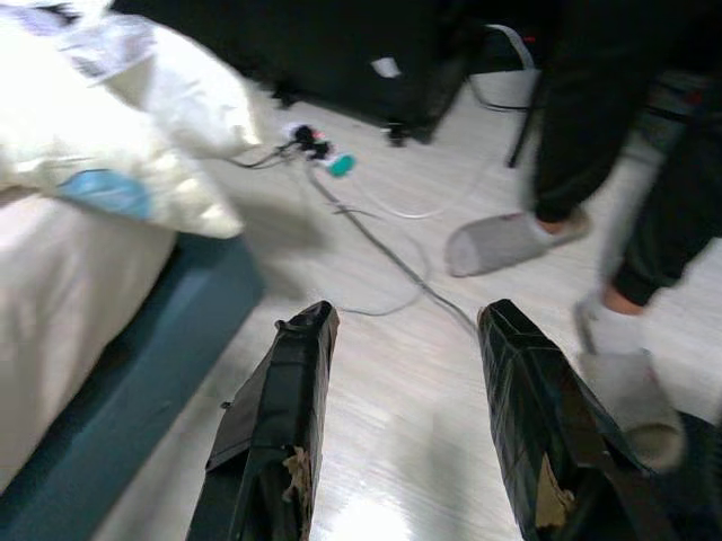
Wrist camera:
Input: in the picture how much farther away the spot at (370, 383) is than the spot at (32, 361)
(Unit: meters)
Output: ~0.320 meters.
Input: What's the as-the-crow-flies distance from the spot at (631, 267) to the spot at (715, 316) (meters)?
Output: ~0.254 meters.
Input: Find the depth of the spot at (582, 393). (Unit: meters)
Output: ~0.071 meters.
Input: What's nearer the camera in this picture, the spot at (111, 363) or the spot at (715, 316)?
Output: The spot at (111, 363).
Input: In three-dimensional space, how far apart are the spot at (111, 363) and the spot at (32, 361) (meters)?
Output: ~0.139 meters.
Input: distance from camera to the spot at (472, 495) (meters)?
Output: ~0.686 meters.
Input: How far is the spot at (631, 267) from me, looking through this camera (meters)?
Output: ~0.683 meters.
